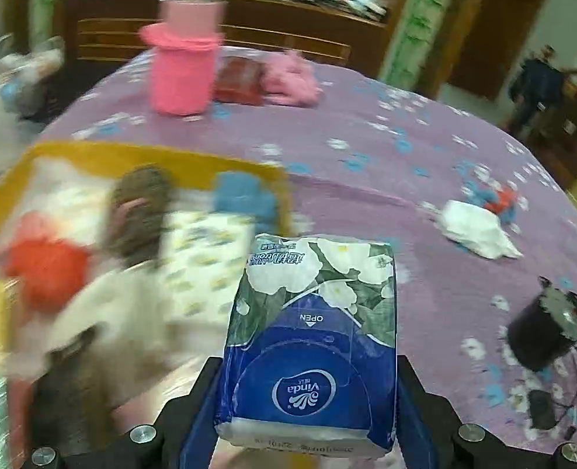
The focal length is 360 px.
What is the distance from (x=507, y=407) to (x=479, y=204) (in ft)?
0.918

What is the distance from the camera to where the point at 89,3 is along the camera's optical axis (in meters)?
0.928

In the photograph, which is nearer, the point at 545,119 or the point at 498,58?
the point at 545,119

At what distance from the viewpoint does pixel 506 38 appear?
3.083m

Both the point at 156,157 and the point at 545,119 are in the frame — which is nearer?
the point at 156,157

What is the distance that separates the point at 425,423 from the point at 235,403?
5.0cm

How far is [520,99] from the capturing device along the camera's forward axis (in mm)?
2471

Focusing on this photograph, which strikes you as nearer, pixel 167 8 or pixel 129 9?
pixel 167 8

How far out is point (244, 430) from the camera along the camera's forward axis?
0.086 meters

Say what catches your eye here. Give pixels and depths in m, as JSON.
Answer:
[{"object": "orange ball", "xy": [48, 270], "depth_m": 0.189}, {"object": "patterned cloth", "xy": [209, 253], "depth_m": 0.226}, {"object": "pink cloth", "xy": [294, 77], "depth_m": 0.518}, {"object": "pink cup", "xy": [183, 60], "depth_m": 0.375}]

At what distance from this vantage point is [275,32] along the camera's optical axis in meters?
1.064

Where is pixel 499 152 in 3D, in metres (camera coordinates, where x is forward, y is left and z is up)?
(0.643, -0.433, 0.181)

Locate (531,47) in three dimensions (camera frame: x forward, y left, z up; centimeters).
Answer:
(309.1, -278.2, 230.4)

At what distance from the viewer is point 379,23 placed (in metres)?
1.071

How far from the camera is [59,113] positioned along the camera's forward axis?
0.858 m

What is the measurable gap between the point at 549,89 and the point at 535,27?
1.615 metres

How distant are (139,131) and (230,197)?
0.618 ft

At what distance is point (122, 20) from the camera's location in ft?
3.241
